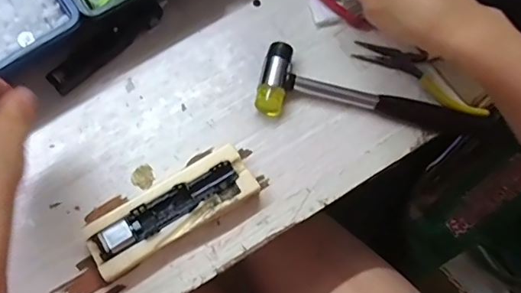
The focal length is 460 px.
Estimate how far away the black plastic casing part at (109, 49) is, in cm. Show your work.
Endpoints: (53, 85), (158, 3)
Real size: about 12.0 cm
Size in pixels = sqrt((158 - 53)^2 + (85 - 3)^2) = 133 px
Distance from the camera = focal length * real size / size in pixels = 460 * 12.0 / 133 = 41.5 cm
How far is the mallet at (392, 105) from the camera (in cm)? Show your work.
Endpoints: (269, 49), (506, 135)
Real size: about 21.8 cm
Size in pixels = sqrt((506 - 269)^2 + (135 - 49)^2) = 252 px
Distance from the camera = focal length * real size / size in pixels = 460 * 21.8 / 252 = 39.8 cm
